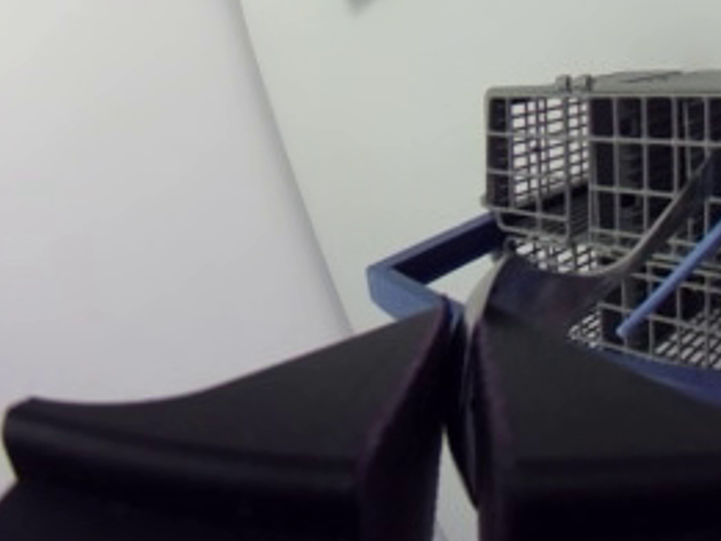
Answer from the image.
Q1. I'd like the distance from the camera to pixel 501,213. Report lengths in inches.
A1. About 12.3 inches

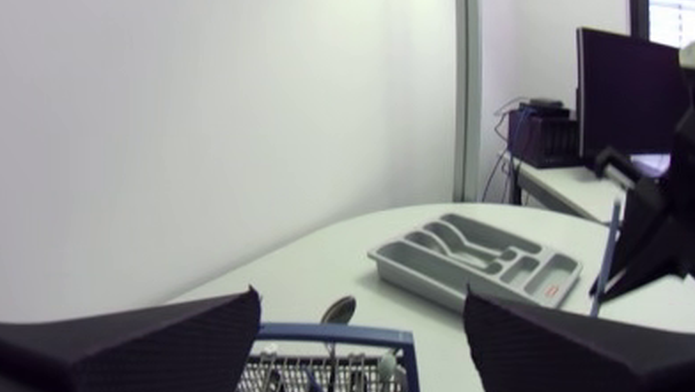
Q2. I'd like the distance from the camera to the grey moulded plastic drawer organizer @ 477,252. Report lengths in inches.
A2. About 32.6 inches

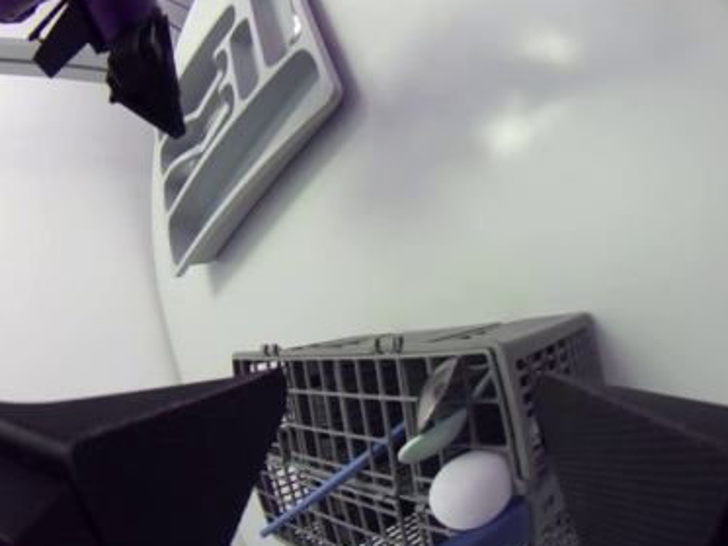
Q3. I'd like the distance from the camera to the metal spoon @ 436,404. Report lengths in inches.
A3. About 6.0 inches

